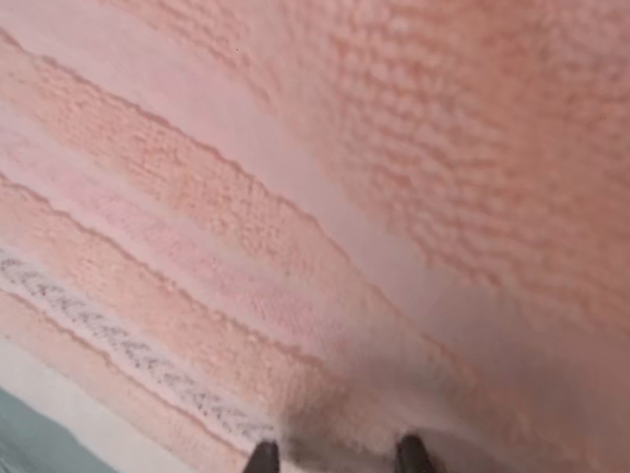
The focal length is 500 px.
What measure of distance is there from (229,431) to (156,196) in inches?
2.06

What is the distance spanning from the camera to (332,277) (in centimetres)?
8.8

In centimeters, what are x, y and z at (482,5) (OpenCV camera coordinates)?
(2.1, -2.7, 5.9)

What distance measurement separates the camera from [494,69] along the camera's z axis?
62 millimetres

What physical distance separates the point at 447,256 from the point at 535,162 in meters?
0.018

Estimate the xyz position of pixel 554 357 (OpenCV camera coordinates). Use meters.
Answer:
(0.036, 0.017, 0.076)

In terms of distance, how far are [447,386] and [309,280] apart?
0.029m

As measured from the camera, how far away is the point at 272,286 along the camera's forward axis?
95 mm

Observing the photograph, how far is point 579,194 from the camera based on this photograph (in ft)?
0.213

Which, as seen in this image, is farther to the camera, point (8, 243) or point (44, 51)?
point (8, 243)

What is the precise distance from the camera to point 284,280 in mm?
94

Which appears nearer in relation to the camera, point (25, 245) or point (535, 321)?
point (535, 321)

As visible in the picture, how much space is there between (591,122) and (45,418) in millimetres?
157

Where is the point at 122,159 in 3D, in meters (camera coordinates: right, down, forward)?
(-0.037, -0.014, 0.098)

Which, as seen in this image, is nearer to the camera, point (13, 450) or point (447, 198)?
point (447, 198)

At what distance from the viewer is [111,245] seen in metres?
0.110

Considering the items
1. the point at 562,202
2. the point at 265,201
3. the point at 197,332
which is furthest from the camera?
the point at 197,332

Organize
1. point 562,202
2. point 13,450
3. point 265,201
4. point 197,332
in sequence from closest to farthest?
point 562,202
point 265,201
point 197,332
point 13,450

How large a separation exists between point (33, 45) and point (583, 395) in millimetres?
112

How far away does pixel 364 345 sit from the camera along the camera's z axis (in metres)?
0.091

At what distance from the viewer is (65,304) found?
12.5 cm

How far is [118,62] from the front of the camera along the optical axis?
0.288ft
